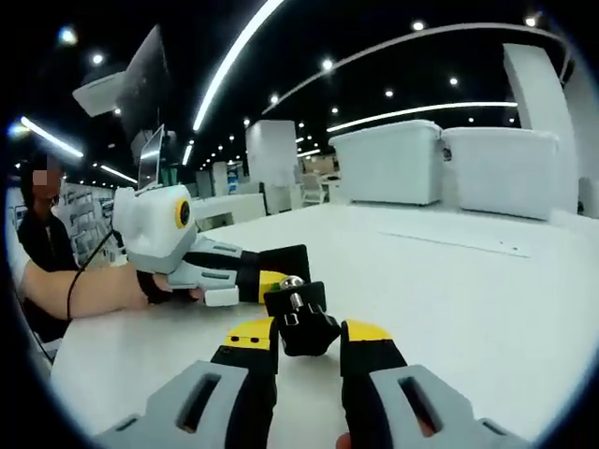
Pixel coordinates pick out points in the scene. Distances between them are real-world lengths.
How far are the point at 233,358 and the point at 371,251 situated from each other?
0.858ft

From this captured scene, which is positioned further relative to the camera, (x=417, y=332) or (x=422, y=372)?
(x=417, y=332)

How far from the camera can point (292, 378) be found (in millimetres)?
100

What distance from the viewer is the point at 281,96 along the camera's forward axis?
3506mm

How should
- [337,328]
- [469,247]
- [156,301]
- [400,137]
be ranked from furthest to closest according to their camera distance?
[400,137] > [469,247] > [156,301] > [337,328]

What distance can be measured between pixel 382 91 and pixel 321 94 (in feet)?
4.57

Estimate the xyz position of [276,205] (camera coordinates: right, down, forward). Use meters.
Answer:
(-0.659, -0.373, 3.810)

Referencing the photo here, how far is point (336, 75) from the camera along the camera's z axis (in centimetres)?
305.4

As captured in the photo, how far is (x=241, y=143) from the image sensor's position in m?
4.75

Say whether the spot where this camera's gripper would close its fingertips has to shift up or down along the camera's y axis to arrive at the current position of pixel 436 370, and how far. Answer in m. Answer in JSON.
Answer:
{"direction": "down", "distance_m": 0.039}

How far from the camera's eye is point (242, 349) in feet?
0.23

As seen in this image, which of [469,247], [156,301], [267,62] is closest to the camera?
[156,301]

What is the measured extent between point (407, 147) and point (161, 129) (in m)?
0.89

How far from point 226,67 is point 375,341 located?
305.8 centimetres

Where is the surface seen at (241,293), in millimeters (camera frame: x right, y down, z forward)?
(-62, 62, 162)

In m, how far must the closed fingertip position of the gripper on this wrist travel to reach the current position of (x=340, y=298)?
0.06

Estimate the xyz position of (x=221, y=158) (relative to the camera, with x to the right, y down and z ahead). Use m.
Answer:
(-2.449, -1.814, 4.829)

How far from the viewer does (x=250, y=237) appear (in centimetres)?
45.4

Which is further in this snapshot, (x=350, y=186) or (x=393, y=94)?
(x=393, y=94)

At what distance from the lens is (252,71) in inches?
99.55

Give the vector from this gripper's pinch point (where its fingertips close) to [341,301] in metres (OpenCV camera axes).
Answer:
(0.019, 0.020, 0.054)

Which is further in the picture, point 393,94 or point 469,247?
point 393,94

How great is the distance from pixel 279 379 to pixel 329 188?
3.18 metres

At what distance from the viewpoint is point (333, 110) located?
4.56 m

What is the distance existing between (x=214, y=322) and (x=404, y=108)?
498.7 cm

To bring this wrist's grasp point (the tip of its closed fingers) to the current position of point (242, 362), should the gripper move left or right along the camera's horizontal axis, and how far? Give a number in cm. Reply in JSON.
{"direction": "left", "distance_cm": 3.8}

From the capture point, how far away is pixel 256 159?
14.018ft
